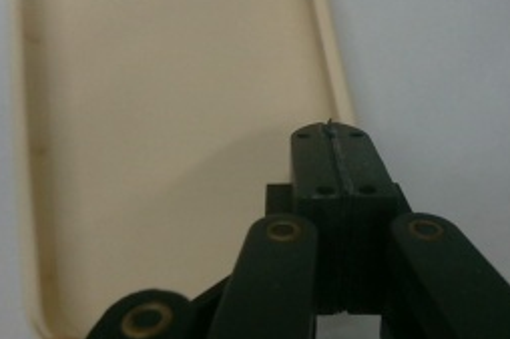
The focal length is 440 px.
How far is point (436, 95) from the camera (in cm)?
12.5
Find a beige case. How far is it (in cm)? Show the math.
Position in the image: (177, 69)
Opposite edges: (18, 113), (349, 100)
Span in the image = √((349 − 18)² + (113 − 100)²) = 331 px
Real span ≈ 8.8 cm
Distance from the camera = focal length × real span ÷ span in the image = 440 × 8.8 ÷ 331 = 11.7 cm
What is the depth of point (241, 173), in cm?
10.9
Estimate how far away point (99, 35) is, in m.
0.118
